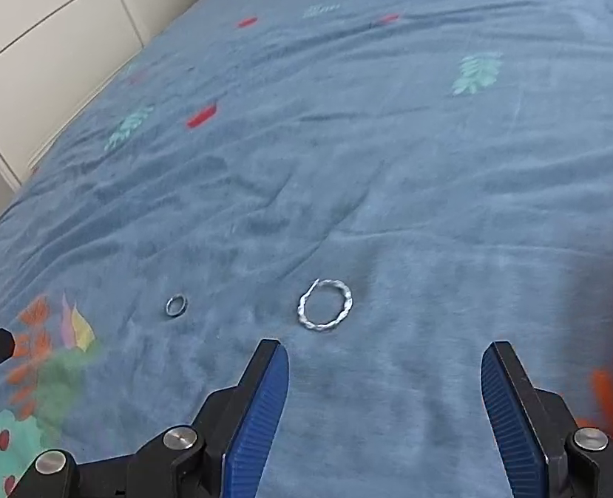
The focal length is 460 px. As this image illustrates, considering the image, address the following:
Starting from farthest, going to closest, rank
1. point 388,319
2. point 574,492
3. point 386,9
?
point 386,9, point 388,319, point 574,492

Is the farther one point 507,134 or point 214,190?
point 214,190

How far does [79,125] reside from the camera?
2.739 feet

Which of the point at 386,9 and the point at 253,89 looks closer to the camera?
the point at 253,89

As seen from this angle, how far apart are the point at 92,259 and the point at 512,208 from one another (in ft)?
1.37

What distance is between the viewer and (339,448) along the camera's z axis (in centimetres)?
24.6

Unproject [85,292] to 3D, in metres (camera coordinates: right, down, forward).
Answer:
(-0.231, 0.045, 0.432)

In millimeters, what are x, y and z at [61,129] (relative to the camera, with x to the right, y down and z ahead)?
(-772, -352, 1233)

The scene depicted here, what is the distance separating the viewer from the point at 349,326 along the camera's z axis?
295mm

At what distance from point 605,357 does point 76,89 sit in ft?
4.91

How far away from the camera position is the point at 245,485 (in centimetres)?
7.5

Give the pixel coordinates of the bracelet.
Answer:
(324, 304)

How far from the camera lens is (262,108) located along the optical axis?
0.53 m

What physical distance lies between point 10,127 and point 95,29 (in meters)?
0.45

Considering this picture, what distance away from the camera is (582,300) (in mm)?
242

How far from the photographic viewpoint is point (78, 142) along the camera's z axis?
746 millimetres

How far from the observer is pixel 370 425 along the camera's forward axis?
0.811ft

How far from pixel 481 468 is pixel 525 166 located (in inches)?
9.29
